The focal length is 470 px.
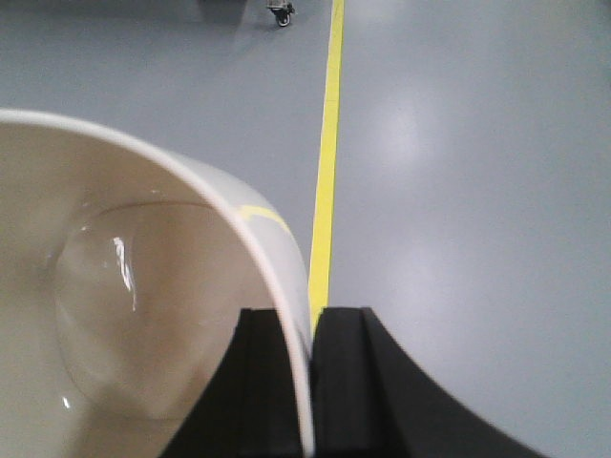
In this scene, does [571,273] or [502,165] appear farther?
[502,165]

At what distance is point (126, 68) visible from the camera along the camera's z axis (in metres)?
1.853

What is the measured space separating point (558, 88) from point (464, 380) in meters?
1.312

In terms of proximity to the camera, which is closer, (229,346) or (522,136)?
(229,346)

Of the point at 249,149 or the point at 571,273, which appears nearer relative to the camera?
the point at 571,273

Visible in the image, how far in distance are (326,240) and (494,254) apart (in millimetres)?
469

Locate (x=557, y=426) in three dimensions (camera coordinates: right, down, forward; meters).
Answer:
(0.551, 0.468, 1.028)

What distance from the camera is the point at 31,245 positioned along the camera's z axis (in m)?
0.189

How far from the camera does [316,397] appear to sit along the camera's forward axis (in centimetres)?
9.2

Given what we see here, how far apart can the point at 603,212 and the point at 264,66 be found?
1.298 m

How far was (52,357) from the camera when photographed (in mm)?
200

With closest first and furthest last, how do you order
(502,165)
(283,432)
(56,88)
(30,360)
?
(283,432)
(30,360)
(502,165)
(56,88)

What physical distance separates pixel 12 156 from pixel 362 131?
155.3cm

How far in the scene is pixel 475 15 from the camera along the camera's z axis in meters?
2.212

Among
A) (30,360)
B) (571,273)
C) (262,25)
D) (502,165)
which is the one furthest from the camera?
(262,25)

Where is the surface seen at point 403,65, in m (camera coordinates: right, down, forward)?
(0.405, -0.603, 1.928)

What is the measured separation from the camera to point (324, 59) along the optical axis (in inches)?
76.04

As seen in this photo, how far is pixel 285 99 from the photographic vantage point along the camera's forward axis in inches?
68.87

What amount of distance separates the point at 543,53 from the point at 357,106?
0.909m

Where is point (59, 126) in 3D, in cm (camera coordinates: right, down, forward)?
(-7.1, -2.5, 13.7)

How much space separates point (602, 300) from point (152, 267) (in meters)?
1.341

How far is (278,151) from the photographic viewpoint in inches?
61.78

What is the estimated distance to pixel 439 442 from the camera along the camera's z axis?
0.069 m
